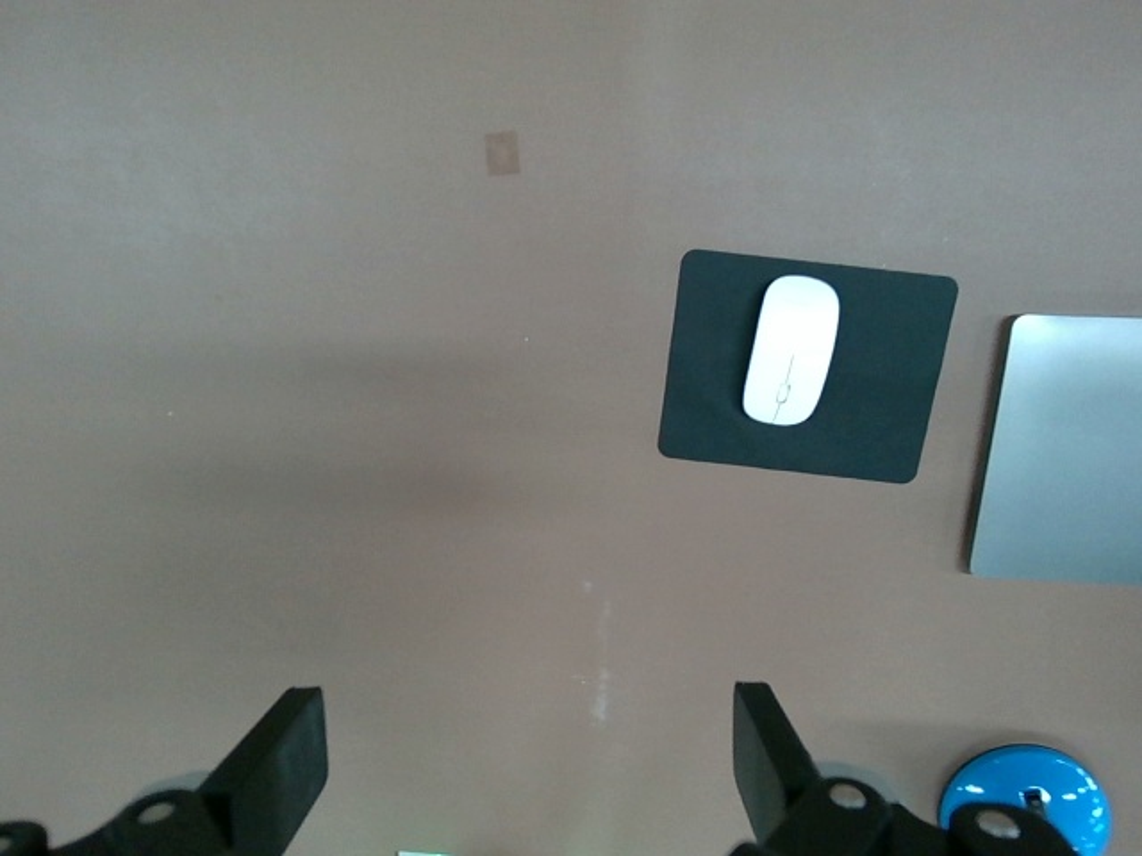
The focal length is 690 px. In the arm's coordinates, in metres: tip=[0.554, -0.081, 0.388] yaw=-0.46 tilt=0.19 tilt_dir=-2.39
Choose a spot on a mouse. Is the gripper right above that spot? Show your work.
Mouse: at (794, 339)
Going straight down, the gripper lands at: (596, 383)
Error right in the picture: about 0.147 m
Error up in the picture: about 0.036 m
Picture right, in the arm's axes = (cos(yaw), sin(yaw)) = (cos(-0.46), sin(-0.46)) = (0.896, -0.444)
Picture up, in the arm's axes = (-sin(yaw), cos(yaw)) = (0.444, 0.896)
Move = error right * picture right + error up * picture up = 0.147 * (0.896, -0.444) + 0.036 * (0.444, 0.896) = (0.148, -0.033) m
Goal = tip + move = (0.554, -0.081) + (0.148, -0.033) = (0.702, -0.114) m
Distance to move = sqrt(0.148^2 + (-0.033)^2) = 0.152 m
Lined up (within 0.02 m)? 0.152 >= 0.02, so no
